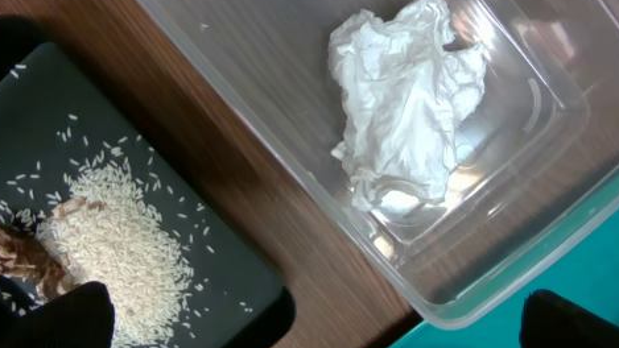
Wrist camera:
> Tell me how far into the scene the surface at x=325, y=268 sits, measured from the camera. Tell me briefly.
Estimated at 32.8 cm.
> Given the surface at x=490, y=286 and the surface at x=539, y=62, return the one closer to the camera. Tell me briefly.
The surface at x=490, y=286, I think.
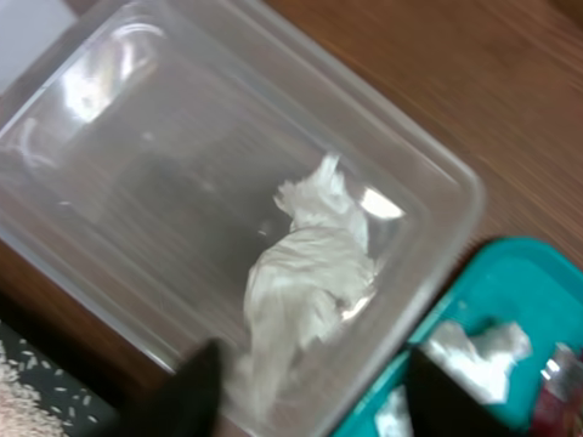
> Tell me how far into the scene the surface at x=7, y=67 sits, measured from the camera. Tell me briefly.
Estimated at 28.5 cm.
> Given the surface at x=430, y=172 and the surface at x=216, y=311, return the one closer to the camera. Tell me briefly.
The surface at x=430, y=172, I think.
